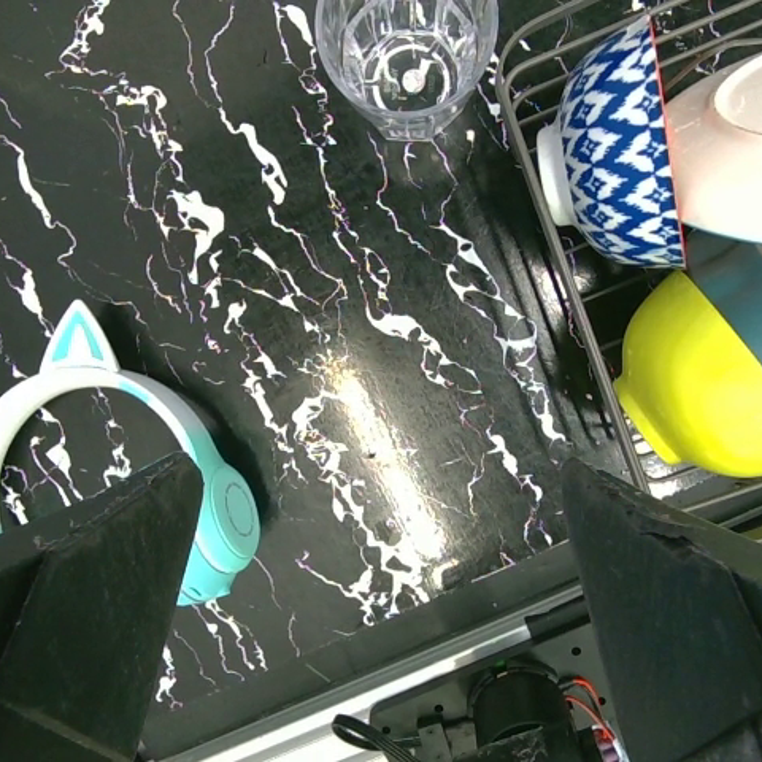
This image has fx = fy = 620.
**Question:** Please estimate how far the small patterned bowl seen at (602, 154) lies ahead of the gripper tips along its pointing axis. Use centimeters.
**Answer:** 15.9 centimeters ahead.

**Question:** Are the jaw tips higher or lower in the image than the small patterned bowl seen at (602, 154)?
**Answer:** The jaw tips are lower in the image.

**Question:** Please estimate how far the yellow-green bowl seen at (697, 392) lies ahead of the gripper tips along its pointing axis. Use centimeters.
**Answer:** 9.2 centimeters ahead.

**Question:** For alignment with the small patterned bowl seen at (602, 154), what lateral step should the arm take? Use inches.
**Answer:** Roughly 3.5 inches to the right.

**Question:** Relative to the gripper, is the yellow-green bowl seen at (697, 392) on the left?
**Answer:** No

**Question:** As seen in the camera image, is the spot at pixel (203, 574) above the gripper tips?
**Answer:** No.

